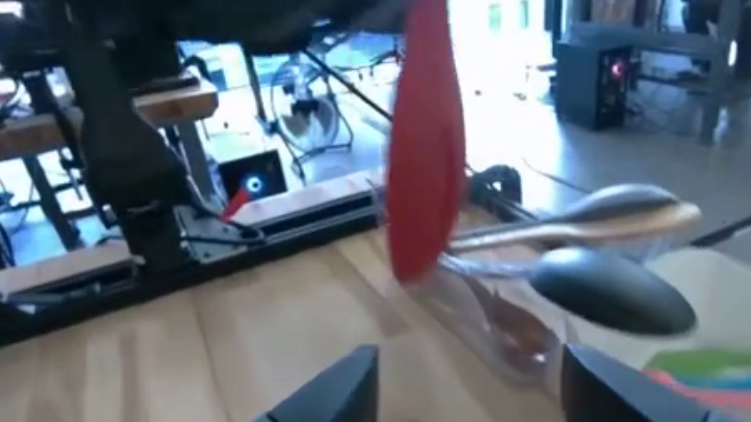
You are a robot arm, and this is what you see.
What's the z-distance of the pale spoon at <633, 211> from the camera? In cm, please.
38.7 centimetres
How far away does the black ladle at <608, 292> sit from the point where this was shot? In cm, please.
28.3 centimetres
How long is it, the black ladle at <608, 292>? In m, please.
0.088 metres
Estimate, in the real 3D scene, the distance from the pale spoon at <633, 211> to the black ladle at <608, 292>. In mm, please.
129 millimetres
